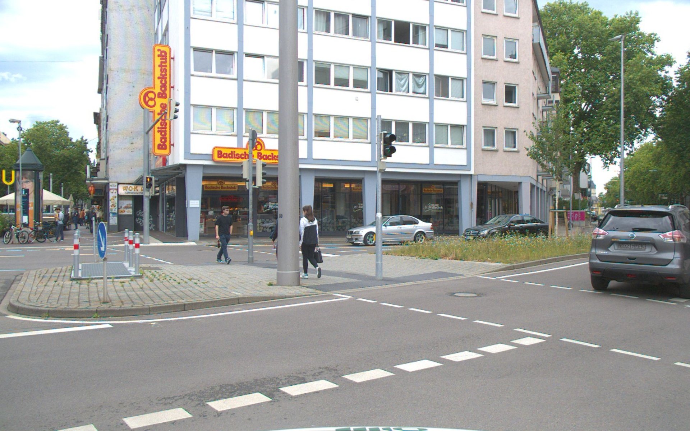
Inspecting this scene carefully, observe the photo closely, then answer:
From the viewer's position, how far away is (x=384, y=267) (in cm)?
1611

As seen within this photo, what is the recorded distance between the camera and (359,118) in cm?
3335

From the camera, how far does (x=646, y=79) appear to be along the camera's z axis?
70203mm

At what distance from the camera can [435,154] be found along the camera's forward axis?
35247 millimetres

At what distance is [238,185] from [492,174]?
1615 centimetres

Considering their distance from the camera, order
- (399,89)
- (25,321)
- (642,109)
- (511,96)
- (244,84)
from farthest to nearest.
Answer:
1. (642,109)
2. (511,96)
3. (399,89)
4. (244,84)
5. (25,321)

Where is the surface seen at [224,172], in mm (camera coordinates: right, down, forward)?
(-6658, -1999, 30634)

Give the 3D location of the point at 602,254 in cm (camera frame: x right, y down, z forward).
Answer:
(473, 76, 1090)

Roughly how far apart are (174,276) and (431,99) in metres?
24.5

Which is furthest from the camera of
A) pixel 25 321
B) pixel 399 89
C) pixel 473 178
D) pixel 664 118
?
pixel 664 118

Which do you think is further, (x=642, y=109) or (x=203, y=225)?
(x=642, y=109)

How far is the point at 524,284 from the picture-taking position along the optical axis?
12.6 meters

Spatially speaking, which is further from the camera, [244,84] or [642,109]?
[642,109]

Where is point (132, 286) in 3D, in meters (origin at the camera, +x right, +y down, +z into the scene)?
(-4.48, 1.45, 11.88)

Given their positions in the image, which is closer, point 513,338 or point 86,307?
point 513,338

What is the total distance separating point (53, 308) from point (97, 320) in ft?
3.63

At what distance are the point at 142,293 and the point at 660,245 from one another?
9.39 metres

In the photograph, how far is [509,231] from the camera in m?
22.9

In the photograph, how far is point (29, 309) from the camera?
363 inches

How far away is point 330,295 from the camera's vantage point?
1111 cm

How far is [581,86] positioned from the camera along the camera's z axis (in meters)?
73.8

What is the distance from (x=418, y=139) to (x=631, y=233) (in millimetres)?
25246

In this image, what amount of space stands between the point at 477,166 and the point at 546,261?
67.3 ft
